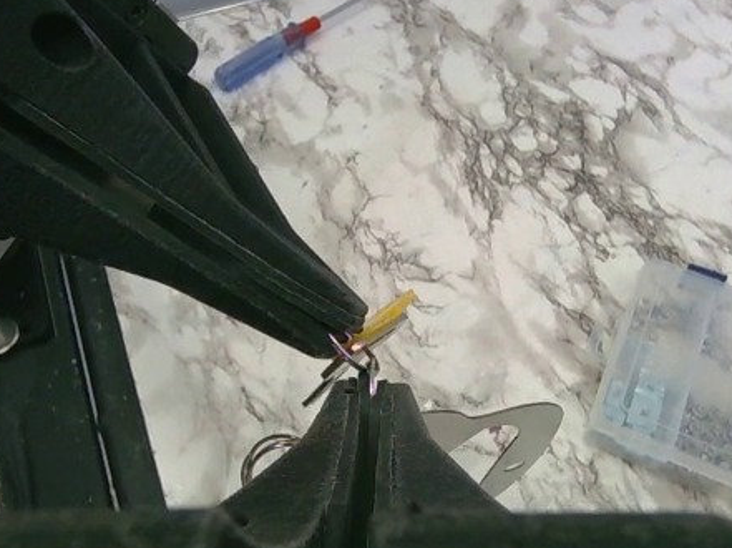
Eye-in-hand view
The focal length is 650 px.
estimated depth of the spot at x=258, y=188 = 16 cm
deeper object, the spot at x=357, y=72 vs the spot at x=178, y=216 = the spot at x=357, y=72
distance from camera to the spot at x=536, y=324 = 46 cm
